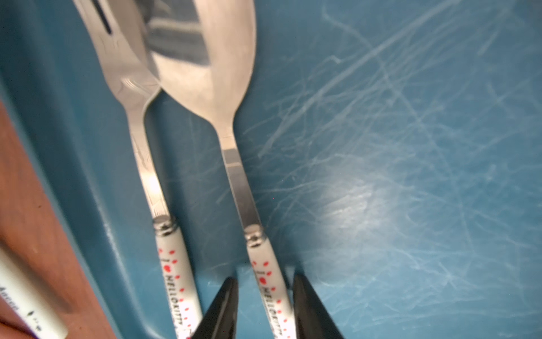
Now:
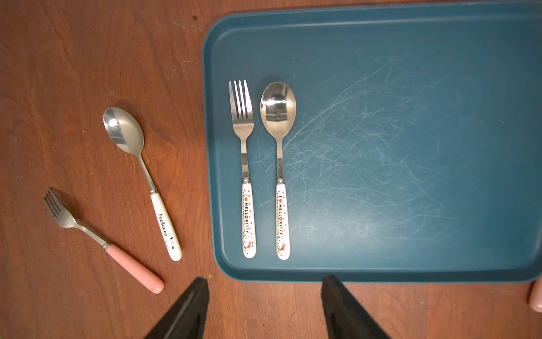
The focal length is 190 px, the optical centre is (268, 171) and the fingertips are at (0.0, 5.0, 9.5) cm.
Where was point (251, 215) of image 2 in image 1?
[189, 305]
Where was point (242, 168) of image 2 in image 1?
[146, 194]
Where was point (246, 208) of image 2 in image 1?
[173, 289]
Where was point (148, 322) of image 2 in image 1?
out of view
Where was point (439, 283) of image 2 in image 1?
out of view
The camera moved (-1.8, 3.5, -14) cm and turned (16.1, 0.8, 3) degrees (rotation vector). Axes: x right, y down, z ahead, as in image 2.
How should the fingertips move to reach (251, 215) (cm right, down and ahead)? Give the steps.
Match in image 1: (189, 305)
Lens distortion: small
Without the rotation = (189, 305) rotated by (-16.1, -0.8, -3) degrees = (172, 416)
Disparity in y = 416 - 215 = 201 px
Pixels from centre = 416 - 171 = 245 px
Depth = (focal length * move down - pixels from centre * move ahead) / disparity = (190 * 3.5 - 245 * (-14)) / 201 = (665 - (-3430)) / 201 = 4095 / 201 = 20.4 cm
Right of the camera: about -1.9 cm
Down from the camera: about 4.5 cm
From the fingertips = (right, down, depth) - fingertips = (-1.9, 4.5, 20.4) - (0.0, 5.0, 9.5) = (-1.9, -0.5, 10.9) cm
Would closing now pinch that exact spot? no
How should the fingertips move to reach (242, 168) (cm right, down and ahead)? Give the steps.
Match in image 1: (146, 194)
Lens distortion: small
Without the rotation = (146, 194) rotated by (-16.1, -0.8, -3) degrees = (135, 260)
Disparity in x = 135 - 242 = -107 px
Pixels from centre = 135 - 268 = -133 px
Depth = (focal length * move right - pixels from centre * move ahead) / disparity = (190 * (-1.8) - (-133) * (-14)) / (-107) = (-342 - 1862) / (-107) = -2204 / (-107) = 20.6 cm
Right of the camera = (x - centre x) * depth / focal length = (242 - 268) * 20.6 / 190 = -2.8 cm
Down from the camera = (y - centre y) * depth / focal length = (168 - 171) * 20.6 / 190 = -0.3 cm
From the fingertips = (right, down, depth) - fingertips = (-2.8, -0.3, 20.6) - (0.0, 5.0, 9.5) = (-2.8, -5.3, 11.1) cm
Would closing now pinch that exact spot? no
